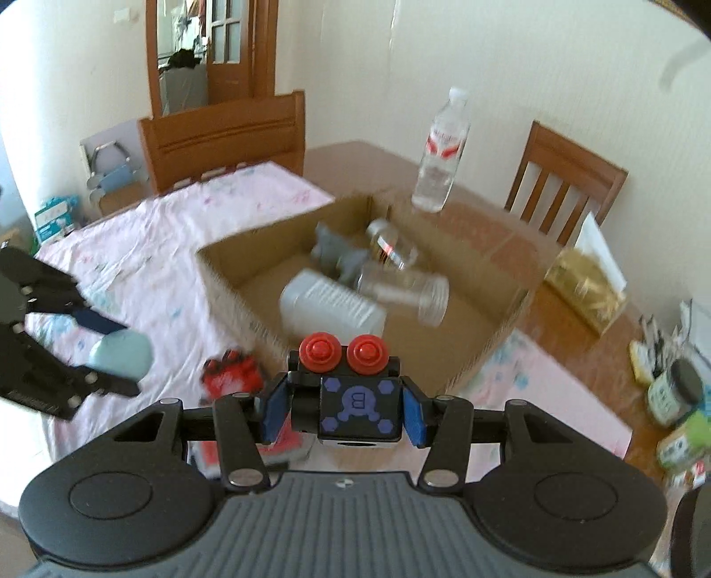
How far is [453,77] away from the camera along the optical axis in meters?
1.047

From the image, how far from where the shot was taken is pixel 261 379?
278mm

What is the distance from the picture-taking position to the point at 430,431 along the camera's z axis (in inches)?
3.69

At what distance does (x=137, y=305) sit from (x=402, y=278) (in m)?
0.305

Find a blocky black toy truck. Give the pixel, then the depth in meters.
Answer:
(355, 407), 0.120 meters

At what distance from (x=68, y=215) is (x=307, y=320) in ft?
5.641

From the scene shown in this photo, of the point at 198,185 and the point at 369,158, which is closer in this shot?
the point at 198,185

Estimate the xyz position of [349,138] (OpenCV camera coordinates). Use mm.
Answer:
(25, -893, 1608)

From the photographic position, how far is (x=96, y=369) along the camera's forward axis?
173 millimetres

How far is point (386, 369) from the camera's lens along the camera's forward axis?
0.429 ft

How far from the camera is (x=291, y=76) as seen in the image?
65.75 inches

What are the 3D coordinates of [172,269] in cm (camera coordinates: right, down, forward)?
(-22.3, -4.7, 38.4)

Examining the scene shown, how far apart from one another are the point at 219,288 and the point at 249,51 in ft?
6.943

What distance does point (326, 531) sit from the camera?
0.043m

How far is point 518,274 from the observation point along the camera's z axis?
45.5cm

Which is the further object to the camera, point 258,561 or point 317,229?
point 317,229

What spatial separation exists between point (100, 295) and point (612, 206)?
4.547 ft

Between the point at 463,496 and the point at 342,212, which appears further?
the point at 342,212
